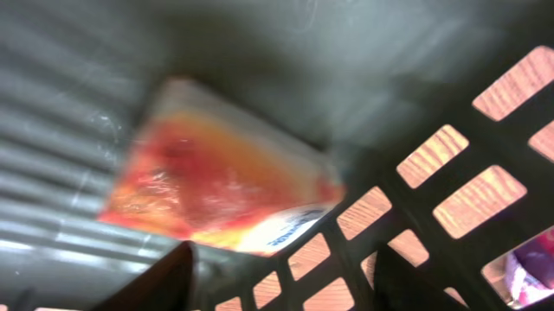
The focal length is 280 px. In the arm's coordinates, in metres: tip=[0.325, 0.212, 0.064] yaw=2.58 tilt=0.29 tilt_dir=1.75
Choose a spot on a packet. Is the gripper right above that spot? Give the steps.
Packet: pixel (226, 186)
Spot straight below the gripper: (265, 208)
Error right in the image ≈ -0.014 m
Error up in the image ≈ 0.013 m
Image right, in the arm's axes = (cos(yaw), sin(yaw)) = (cos(2.58), sin(2.58)) = (-0.846, 0.533)
Image up, in the arm's axes = (-sin(yaw), cos(yaw)) = (-0.533, -0.846)
Move = error right · image right + error up · image up = -0.014 · (-0.846, 0.533) + 0.013 · (-0.533, -0.846) = (0.005, -0.018) m
New position = tip + move = (0.325, 0.212) + (0.005, -0.018) = (0.330, 0.194) m
Distance to move = √(0.005² + (-0.018)²) = 0.019 m
Lined up (within 0.02 m)? 0.019 < 0.02, so yes
